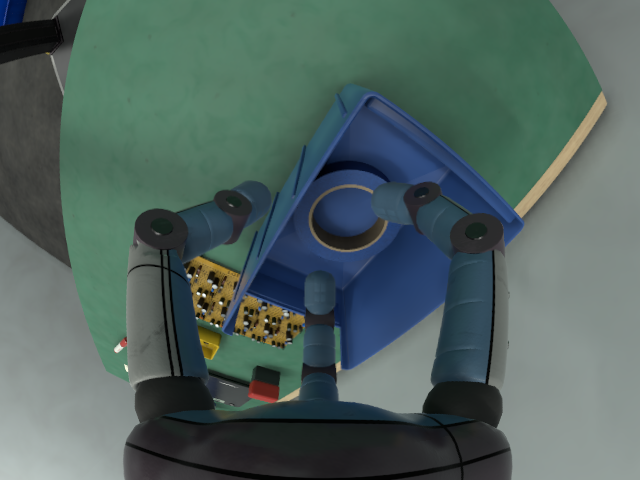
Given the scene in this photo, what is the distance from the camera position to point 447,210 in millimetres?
84

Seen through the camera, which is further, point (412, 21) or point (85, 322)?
point (85, 322)

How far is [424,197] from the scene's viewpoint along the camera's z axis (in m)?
0.097

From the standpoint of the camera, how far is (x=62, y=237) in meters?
1.338

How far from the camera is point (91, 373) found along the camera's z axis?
1.174 meters

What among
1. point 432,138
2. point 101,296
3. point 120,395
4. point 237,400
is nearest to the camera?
point 432,138

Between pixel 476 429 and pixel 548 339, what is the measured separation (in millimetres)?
293

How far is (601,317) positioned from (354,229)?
0.303 metres

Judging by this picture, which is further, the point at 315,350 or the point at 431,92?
the point at 431,92

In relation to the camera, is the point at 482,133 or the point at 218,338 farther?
the point at 218,338

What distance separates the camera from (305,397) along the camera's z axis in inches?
4.17

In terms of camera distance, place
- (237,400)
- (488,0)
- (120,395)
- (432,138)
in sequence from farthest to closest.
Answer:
(120,395) → (237,400) → (488,0) → (432,138)

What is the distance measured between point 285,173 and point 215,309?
263 mm

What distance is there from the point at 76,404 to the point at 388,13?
7.184ft

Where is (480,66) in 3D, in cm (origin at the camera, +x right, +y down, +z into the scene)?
(15.8, -17.1, 19.1)

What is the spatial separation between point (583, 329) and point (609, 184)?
0.175m

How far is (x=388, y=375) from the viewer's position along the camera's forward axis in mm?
415

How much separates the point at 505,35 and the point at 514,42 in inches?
0.52

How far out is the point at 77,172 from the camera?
0.256 meters

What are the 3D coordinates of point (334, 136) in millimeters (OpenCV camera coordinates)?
(7, -53, 131)

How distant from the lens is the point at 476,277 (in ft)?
0.198

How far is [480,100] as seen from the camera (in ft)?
0.699

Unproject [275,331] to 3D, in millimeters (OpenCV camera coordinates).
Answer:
(-75, 154, 429)
